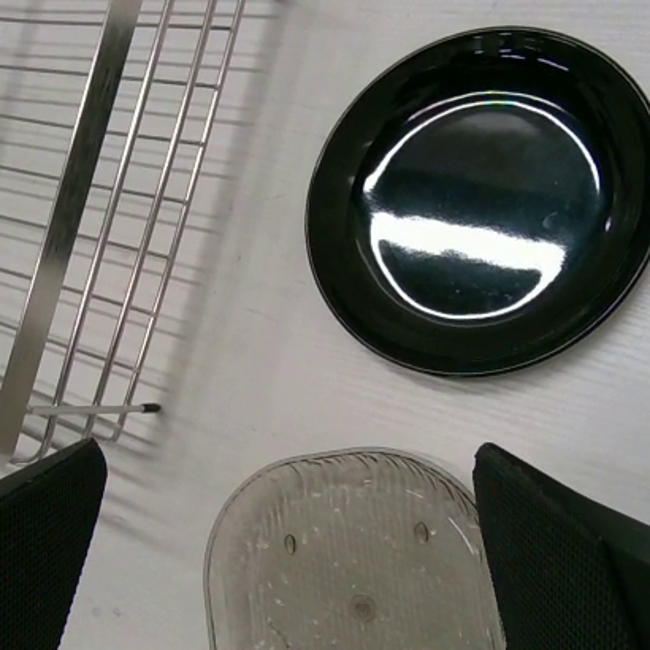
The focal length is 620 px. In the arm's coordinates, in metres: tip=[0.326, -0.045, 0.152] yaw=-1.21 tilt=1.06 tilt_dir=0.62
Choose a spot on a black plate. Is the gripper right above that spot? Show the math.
Black plate: pixel (489, 197)
Going straight down, the gripper lands at: (422, 459)
Offset right in the picture ~ 0.031 m
Offset up in the picture ~ 0.112 m
Picture right, in the arm's axes = (cos(yaw), sin(yaw)) = (cos(-1.21), sin(-1.21)) = (0.353, -0.936)
Picture up, in the arm's axes = (-sin(yaw), cos(yaw)) = (0.936, 0.353)
Move = offset right * picture right + offset up * picture up = 0.031 * (0.353, -0.936) + 0.112 * (0.936, 0.353) = (0.116, 0.011) m
Goal = tip + move = (0.326, -0.045) + (0.116, 0.011) = (0.442, -0.034) m
Distance to move = sqrt(0.116**2 + 0.011**2) = 0.117 m
Lined up (within 0.02 m)? 0.117 >= 0.02, so no
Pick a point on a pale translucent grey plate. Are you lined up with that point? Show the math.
Pale translucent grey plate: pixel (354, 625)
Going straight down, the gripper lands at: (422, 459)
Offset right in the picture ~ -0.037 m
Offset up in the picture ~ -0.077 m
Picture right, in the arm's axes = (cos(yaw), sin(yaw)) = (cos(-1.21), sin(-1.21)) = (0.353, -0.936)
Picture up, in the arm's axes = (-sin(yaw), cos(yaw)) = (0.936, 0.353)
Move = offset right * picture right + offset up * picture up = -0.037 * (0.353, -0.936) + (-0.077) * (0.936, 0.353) = (-0.085, 0.007) m
Goal = tip + move = (0.326, -0.045) + (-0.085, 0.007) = (0.241, -0.038) m
Distance to move = sqrt((-0.085)**2 + 0.007**2) = 0.085 m
Lined up (within 0.02 m)? 0.085 >= 0.02, so no
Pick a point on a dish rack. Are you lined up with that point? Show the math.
Dish rack: pixel (5, 156)
Going straight down, the gripper lands at: (422, 459)
Offset right in the picture ~ -0.285 m
Offset up in the picture ~ 0.200 m
Picture right, in the arm's axes = (cos(yaw), sin(yaw)) = (cos(-1.21), sin(-1.21)) = (0.353, -0.936)
Picture up, in the arm's axes = (-sin(yaw), cos(yaw)) = (0.936, 0.353)
Move = offset right * picture right + offset up * picture up = -0.285 * (0.353, -0.936) + 0.200 * (0.936, 0.353) = (0.087, 0.337) m
Goal = tip + move = (0.326, -0.045) + (0.087, 0.337) = (0.413, 0.292) m
Distance to move = sqrt(0.087**2 + 0.337**2) = 0.348 m
Lined up (within 0.02 m)? 0.348 >= 0.02, so no
